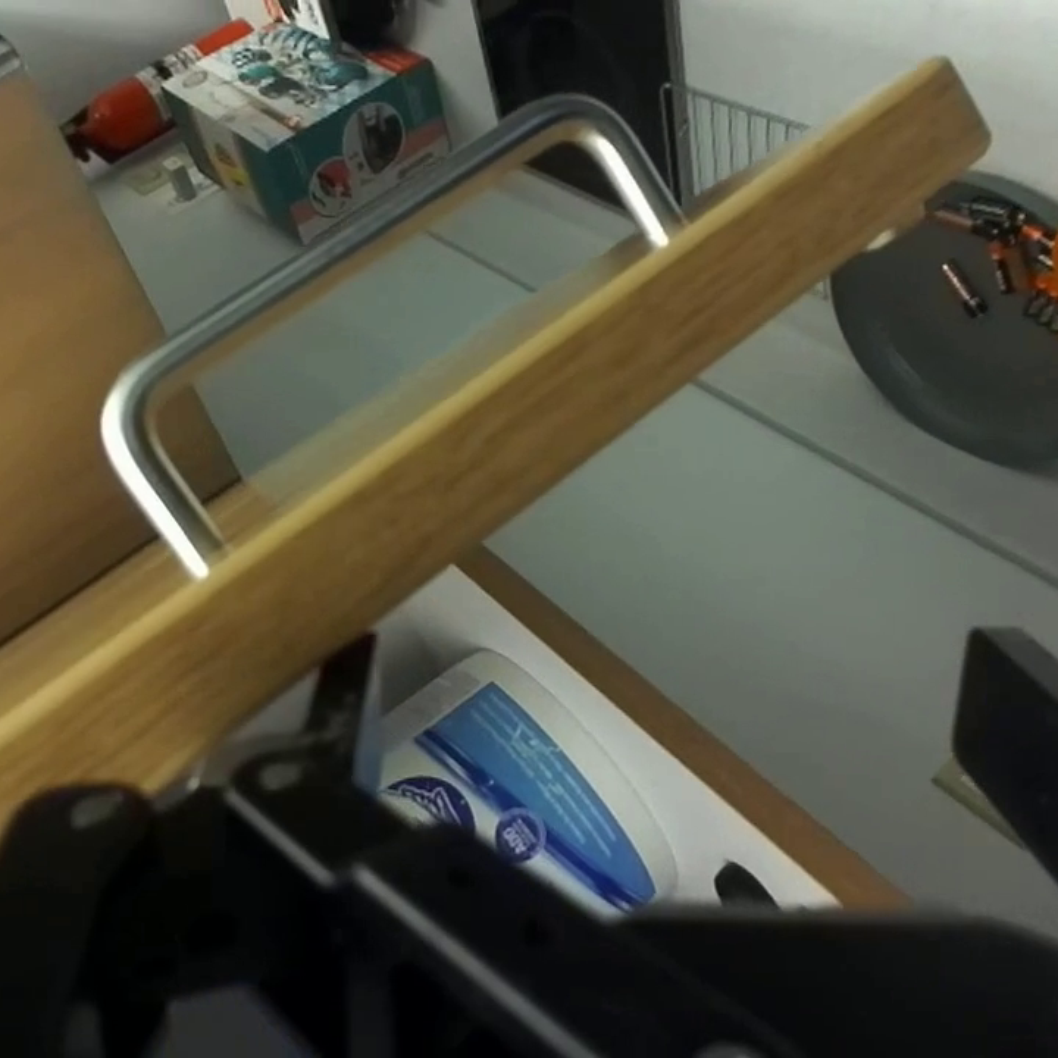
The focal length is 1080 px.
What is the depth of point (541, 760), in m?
0.515
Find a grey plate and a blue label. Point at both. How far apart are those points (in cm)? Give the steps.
Grey plate: at (985, 379), depth ~ 86.9 cm
Blue label: at (488, 744), depth ~ 52.4 cm
Gap in the image plane ~ 47.0 cm
Depth gap = 86.9 - 52.4 = 34.5 cm
Distance = sqrt(gap in the image plane**2 + depth gap**2) = sqrt(47.0**2 + 34.5**2) = 58.3 cm
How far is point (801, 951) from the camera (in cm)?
9.2
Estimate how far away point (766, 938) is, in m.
0.093
